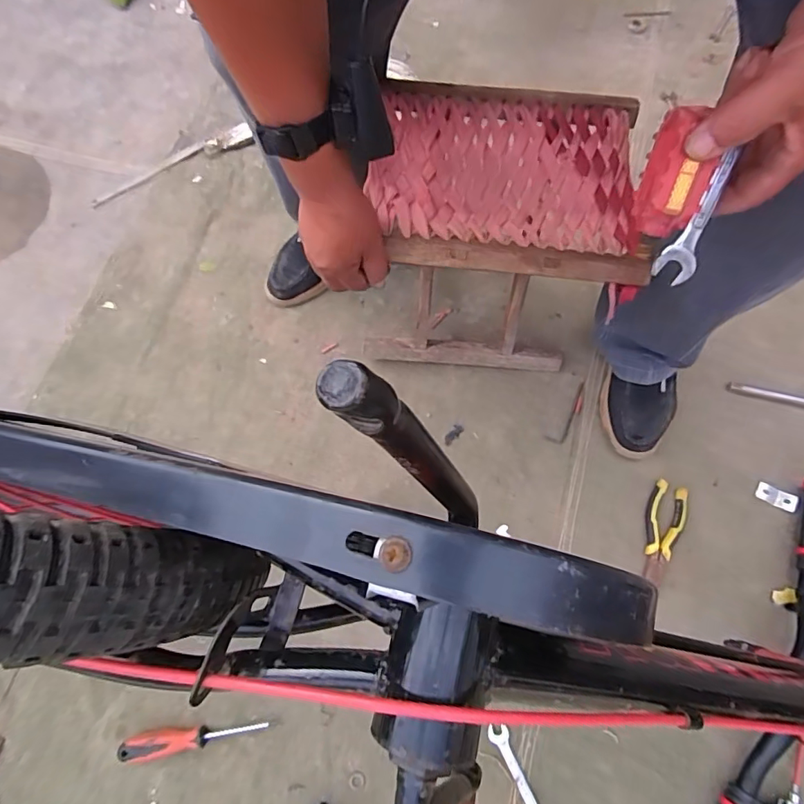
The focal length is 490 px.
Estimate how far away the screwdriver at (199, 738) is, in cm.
64.5
